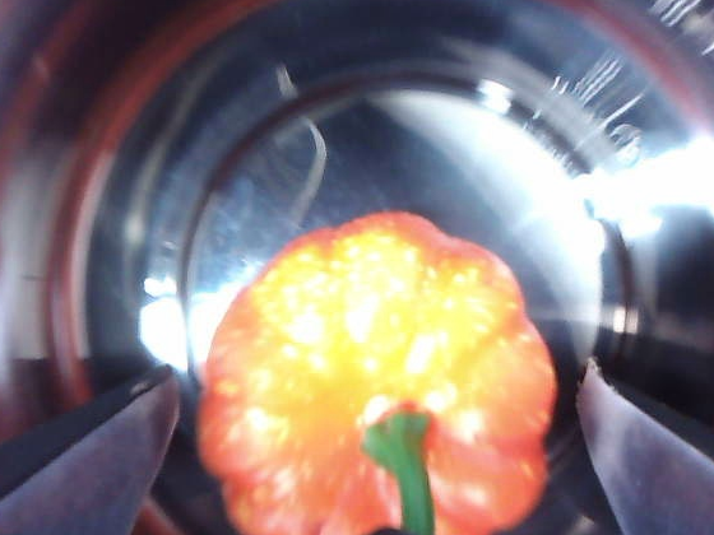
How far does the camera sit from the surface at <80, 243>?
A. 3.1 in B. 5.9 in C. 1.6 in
B
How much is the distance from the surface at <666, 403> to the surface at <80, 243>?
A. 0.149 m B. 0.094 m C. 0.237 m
A
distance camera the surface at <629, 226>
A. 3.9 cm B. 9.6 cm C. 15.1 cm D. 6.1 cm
C
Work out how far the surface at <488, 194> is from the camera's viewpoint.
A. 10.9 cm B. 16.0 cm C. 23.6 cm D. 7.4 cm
B
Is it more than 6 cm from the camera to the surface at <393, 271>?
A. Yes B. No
A
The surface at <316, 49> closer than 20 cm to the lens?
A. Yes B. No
A
